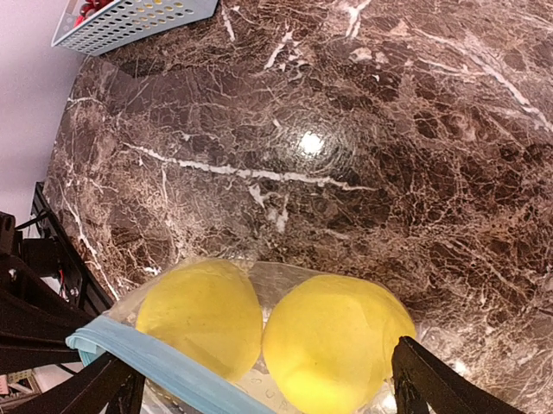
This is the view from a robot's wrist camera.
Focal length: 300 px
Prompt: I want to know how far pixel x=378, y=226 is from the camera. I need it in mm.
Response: 178

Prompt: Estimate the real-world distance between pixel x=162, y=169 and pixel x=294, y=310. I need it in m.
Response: 0.21

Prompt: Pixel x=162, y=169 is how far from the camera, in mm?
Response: 278

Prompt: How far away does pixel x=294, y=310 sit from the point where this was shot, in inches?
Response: 5

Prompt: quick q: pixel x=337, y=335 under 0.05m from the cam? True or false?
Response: False.

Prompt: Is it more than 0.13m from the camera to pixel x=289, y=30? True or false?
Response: True.

